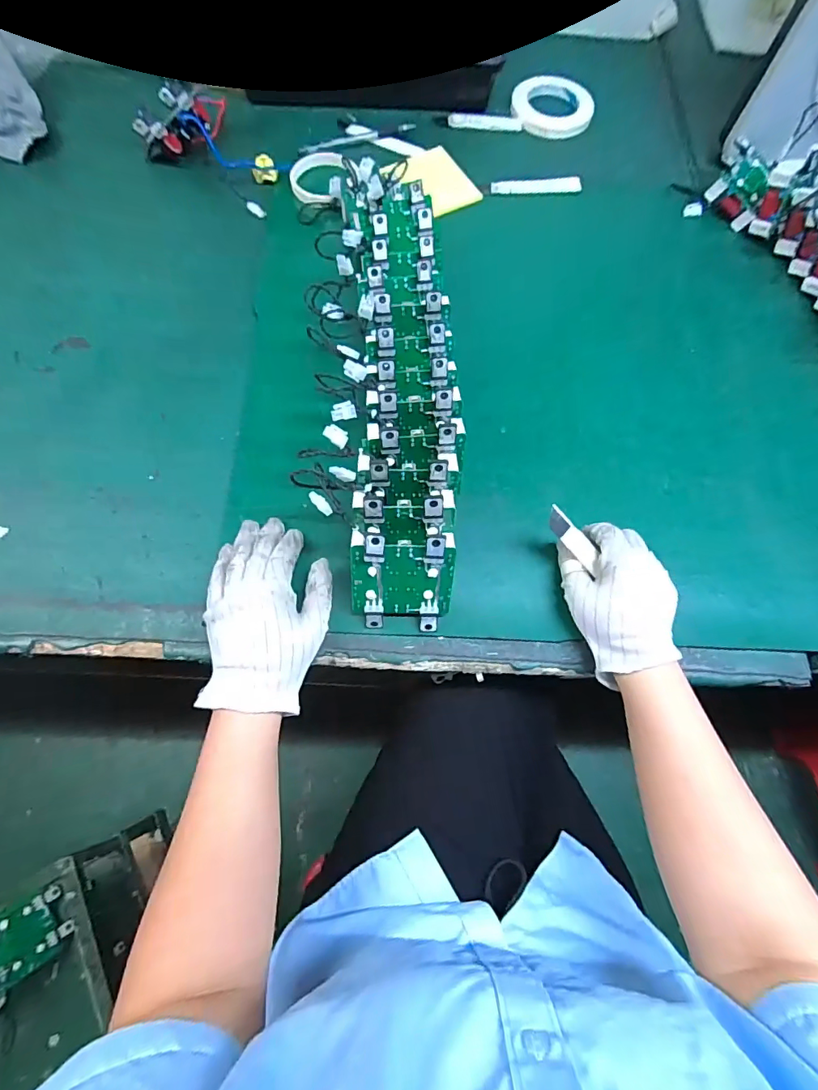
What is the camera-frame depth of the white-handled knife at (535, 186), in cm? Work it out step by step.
Edge pixels: (489, 188), (581, 184)
Real span across the line of sight ≈ 12.3 cm
Apparent span = √((581 − 489)² + (188 − 184)²) = 92 px
Focal length ≈ 470 px
Depth = focal length × real span / apparent span = 470 × 12.3 / 92 = 62.8 cm
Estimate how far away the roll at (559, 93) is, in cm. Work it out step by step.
Edge pixels: (510, 107), (595, 107)
Real span across the line of sight ≈ 12.3 cm
Apparent span = 595 − 510 = 85 px
Depth = focal length × real span / apparent span = 470 × 12.3 / 85 = 68.0 cm
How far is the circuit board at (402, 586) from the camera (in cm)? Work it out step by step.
Edge pixels: (350, 578), (453, 578)
Real span across the line of sight ≈ 8.6 cm
Apparent span = 453 − 350 = 103 px
Depth = focal length × real span / apparent span = 470 × 8.6 / 103 = 39.2 cm
